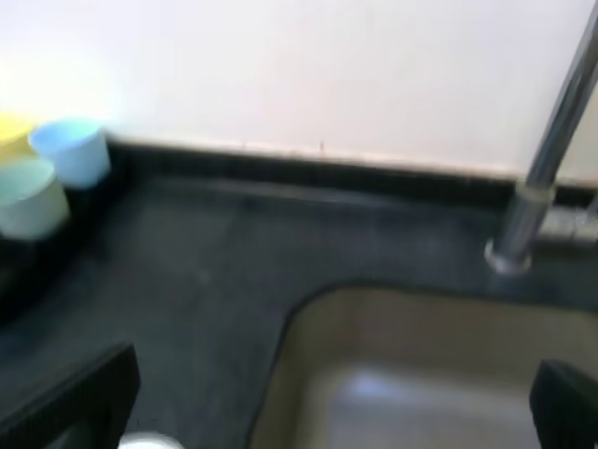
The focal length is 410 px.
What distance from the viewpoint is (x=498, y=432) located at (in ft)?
1.005

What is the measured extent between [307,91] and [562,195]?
0.317m

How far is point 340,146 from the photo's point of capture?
49.6cm

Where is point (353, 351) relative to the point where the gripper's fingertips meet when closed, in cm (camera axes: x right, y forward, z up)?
(4.2, 28.0, -8.3)

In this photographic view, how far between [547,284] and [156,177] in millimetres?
487

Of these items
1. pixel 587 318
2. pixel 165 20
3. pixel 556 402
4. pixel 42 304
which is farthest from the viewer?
pixel 165 20

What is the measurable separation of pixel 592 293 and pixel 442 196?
188 mm

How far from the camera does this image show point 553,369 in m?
0.083

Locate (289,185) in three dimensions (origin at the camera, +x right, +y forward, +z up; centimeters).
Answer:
(-1.1, 52.6, 5.0)

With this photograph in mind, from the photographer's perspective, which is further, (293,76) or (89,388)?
(293,76)

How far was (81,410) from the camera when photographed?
79 mm

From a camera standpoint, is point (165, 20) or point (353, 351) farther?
point (165, 20)

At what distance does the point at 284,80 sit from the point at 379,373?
321 mm

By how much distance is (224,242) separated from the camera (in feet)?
1.519

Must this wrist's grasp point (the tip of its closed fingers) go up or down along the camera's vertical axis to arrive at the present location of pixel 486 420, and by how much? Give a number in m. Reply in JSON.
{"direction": "down", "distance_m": 0.123}

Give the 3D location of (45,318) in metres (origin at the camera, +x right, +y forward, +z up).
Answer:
(-0.235, 0.399, -0.088)

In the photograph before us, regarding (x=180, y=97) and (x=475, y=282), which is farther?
(x=180, y=97)

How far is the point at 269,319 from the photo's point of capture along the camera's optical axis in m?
0.382

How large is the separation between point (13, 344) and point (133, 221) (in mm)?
171

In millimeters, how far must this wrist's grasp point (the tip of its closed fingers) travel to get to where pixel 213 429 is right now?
256

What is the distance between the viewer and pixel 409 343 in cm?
37.6

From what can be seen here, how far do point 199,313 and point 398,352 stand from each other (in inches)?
7.43

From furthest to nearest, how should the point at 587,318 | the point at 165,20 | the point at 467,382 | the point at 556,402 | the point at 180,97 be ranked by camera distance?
the point at 180,97 > the point at 165,20 > the point at 587,318 > the point at 467,382 > the point at 556,402

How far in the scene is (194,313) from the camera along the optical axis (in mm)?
393

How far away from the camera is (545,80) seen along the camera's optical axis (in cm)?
39.6

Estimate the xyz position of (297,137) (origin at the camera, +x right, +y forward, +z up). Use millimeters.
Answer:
(-1, 501, 106)

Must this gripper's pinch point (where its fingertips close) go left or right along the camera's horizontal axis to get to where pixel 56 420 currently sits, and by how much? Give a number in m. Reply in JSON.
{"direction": "left", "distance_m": 0.050}
